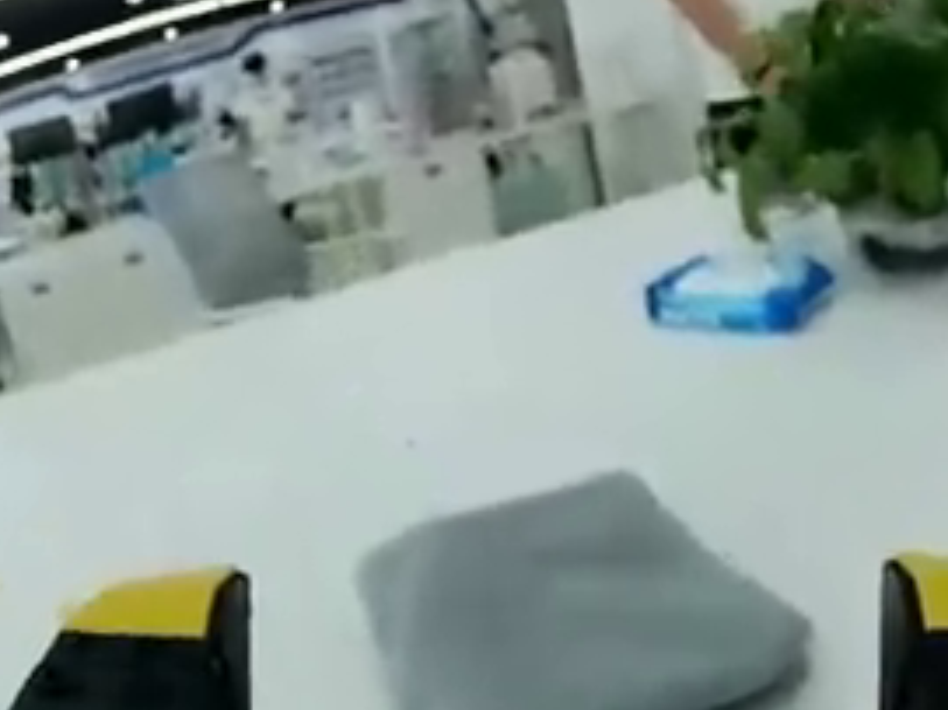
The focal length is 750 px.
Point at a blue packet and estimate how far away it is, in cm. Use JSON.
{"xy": [743, 292], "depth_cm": 68.1}
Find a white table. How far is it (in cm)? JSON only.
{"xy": [453, 368], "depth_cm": 75.0}
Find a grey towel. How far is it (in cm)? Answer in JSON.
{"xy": [575, 648], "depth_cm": 28.6}
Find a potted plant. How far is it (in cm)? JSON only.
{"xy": [911, 113], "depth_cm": 62.0}
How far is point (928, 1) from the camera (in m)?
0.62
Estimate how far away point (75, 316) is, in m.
2.37
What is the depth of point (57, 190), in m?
4.48
